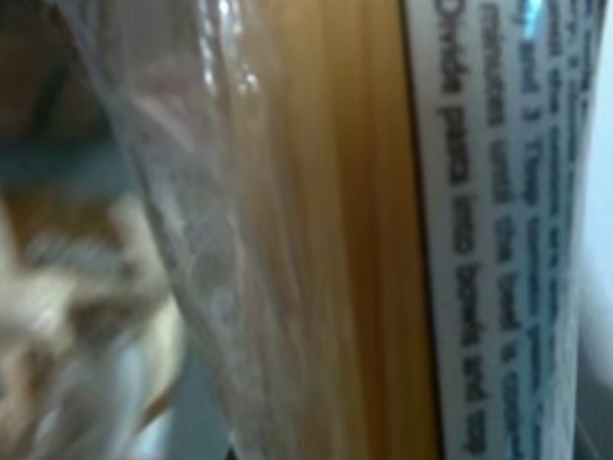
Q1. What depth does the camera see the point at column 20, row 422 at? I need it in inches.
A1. 15.4 inches

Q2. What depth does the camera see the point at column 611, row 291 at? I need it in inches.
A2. 16.2 inches

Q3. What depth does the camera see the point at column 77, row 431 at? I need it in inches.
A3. 15.7 inches

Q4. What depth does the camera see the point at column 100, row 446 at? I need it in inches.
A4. 15.8 inches

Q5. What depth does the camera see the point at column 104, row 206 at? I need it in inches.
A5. 17.6 inches

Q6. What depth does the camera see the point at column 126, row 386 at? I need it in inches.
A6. 16.4 inches

